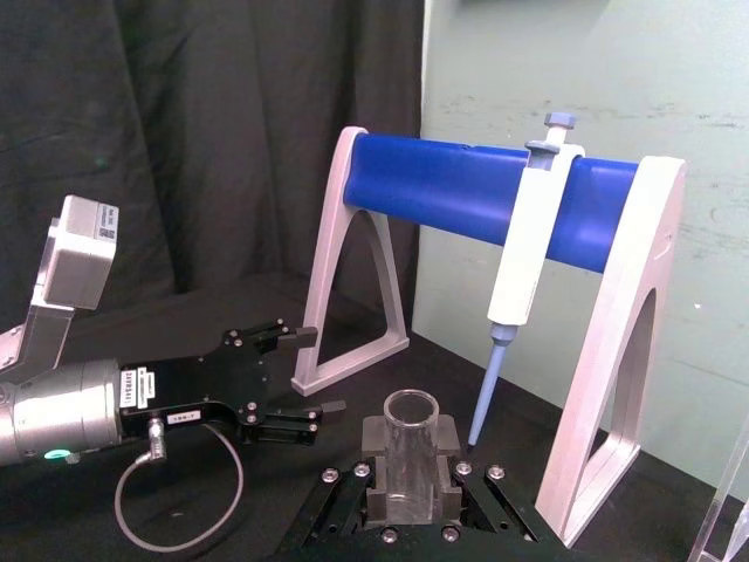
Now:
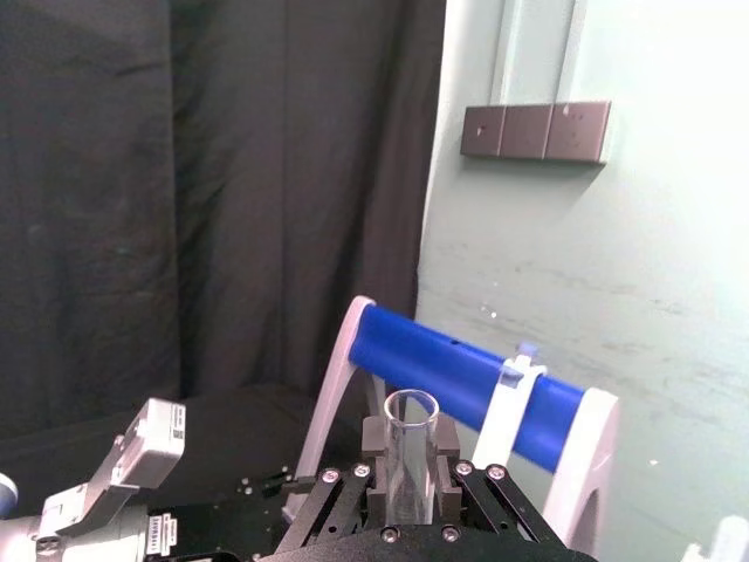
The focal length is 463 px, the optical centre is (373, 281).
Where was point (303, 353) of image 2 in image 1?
[304, 238]
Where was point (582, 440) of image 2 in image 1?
[639, 220]
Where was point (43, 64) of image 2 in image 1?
out of view
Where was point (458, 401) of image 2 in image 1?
[473, 215]
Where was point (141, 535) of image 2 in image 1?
[107, 386]
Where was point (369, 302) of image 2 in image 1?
[360, 131]
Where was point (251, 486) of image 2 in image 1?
[240, 338]
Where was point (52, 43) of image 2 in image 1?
out of view
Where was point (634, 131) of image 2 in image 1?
out of view
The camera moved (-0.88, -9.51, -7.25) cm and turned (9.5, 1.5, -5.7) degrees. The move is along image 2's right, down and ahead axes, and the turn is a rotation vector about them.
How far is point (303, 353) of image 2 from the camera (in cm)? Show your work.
Match in image 1: (304, 238)
Lens distortion: small
Corrected for the turn = (304, 238) rotated by (-9.5, -1.5, 5.7) degrees = (293, 308)
Disparity in y = 308 - 353 = -45 px
Pixels from centre = 308 - 281 = 27 px
Depth = (focal length * move down - pixels from centre * move ahead) / disparity = (463 * (-9.51) - 27 * (-7.25)) / (-45) = (-4403.13 - (-195.75)) / (-45) = -4207.38 / (-45) = 93.5 cm
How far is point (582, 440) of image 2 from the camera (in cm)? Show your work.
Match in image 1: (639, 220)
Lens distortion: small
Corrected for the turn = (639, 220) rotated by (-9.5, -1.5, 5.7) degrees = (623, 323)
Disparity in y = 323 - 440 = -117 px
Pixels from centre = 323 - 281 = 42 px
Depth = (focal length * move down - pixels from centre * move ahead) / disparity = (463 * (-9.51) - 42 * (-7.25)) / (-117) = (-4403.13 - (-304.5)) / (-117) = -4098.63 / (-117) = 35.0 cm
